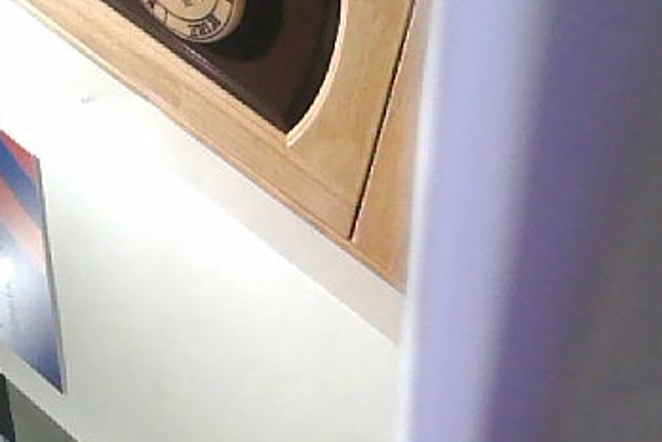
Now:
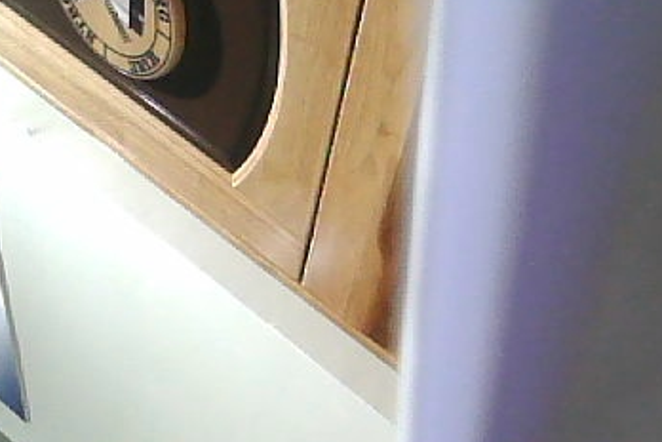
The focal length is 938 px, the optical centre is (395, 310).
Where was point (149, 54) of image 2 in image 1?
[210, 17]
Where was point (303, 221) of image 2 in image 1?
[356, 179]
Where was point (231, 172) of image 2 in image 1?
[285, 132]
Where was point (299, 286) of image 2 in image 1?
[349, 243]
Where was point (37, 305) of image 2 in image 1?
[81, 274]
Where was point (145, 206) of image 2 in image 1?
[197, 170]
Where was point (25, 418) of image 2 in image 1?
[61, 388]
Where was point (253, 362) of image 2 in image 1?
[300, 322]
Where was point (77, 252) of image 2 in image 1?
[124, 219]
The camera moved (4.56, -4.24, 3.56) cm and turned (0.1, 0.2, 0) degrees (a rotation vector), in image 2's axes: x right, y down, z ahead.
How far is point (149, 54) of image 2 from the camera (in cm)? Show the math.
Same point in image 1: (210, 17)
Lens distortion: small
Without the rotation = (210, 17) rotated by (-0.1, -0.2, 0) degrees = (207, 19)
Shift in x = 207 - 149 = 58 px
Pixels from centre = 207 - 395 = -188 px
Depth = (focal length * move right - pixels from centre * move ahead) / shift = (938 * 4.56 - (-188) * 3.56) / 58 = (4277.28 - (-669.28)) / 58 = 4946.56 / 58 = 85.3 cm
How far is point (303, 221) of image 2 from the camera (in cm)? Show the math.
Same point in image 1: (356, 179)
Lens distortion: small
Without the rotation = (356, 179) rotated by (-0.1, -0.2, 0) degrees = (353, 181)
Shift in x = 353 - 303 = 50 px
Pixels from centre = 353 - 395 = -42 px
Depth = (focal length * move right - pixels from centre * move ahead) / shift = (938 * 4.56 - (-42) * 3.56) / 50 = (4277.28 - (-149.52)) / 50 = 4426.8 / 50 = 88.5 cm
